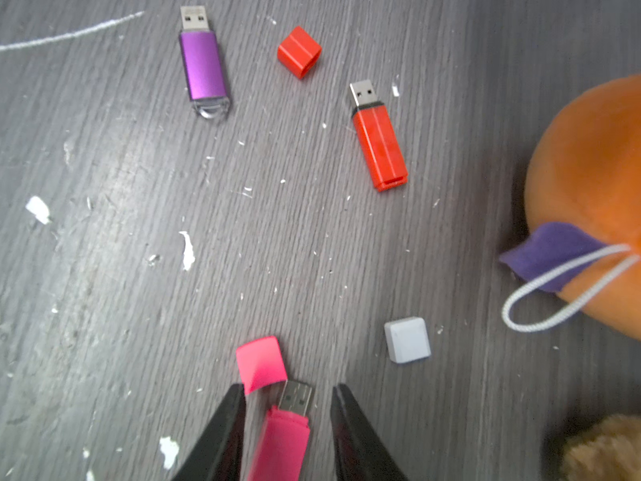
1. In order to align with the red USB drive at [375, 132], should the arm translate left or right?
right
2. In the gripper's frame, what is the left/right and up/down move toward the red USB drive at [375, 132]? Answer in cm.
right: 4.0 and up: 7.4
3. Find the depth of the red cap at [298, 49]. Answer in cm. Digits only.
13.4
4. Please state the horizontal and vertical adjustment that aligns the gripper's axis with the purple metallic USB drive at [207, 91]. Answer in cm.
left: 4.1 and up: 9.1
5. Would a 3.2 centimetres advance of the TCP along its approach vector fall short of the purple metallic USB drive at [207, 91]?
Yep
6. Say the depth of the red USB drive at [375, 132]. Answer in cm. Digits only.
13.4
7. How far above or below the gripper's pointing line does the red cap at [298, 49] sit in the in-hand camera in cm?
up: 10.8
